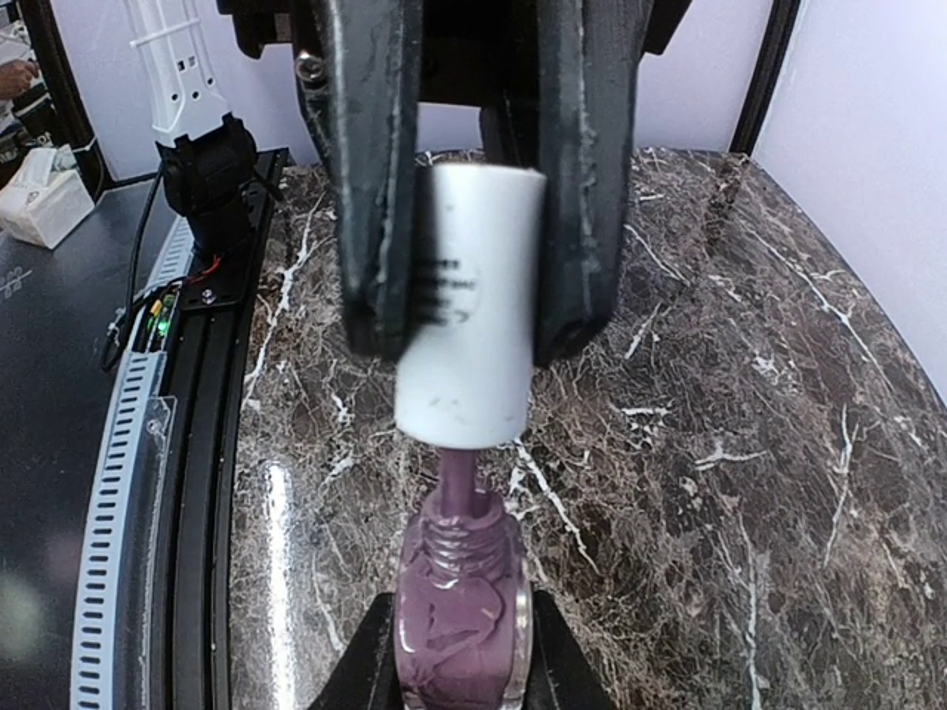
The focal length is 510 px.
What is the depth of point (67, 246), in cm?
50.9
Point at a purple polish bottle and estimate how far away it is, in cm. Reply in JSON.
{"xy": [465, 598], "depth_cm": 6.7}
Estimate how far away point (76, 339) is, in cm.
41.3
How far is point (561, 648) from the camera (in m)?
0.07
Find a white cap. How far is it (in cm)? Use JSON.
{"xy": [465, 369], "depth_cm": 5.4}
